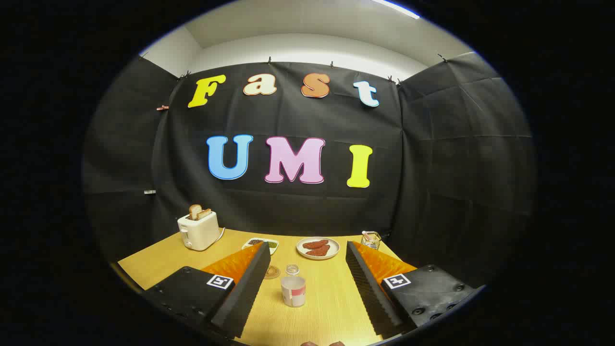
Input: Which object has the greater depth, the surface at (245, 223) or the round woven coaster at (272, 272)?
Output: the surface at (245, 223)
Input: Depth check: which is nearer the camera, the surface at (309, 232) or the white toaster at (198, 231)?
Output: the white toaster at (198, 231)
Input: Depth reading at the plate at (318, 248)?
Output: around 0.641 m
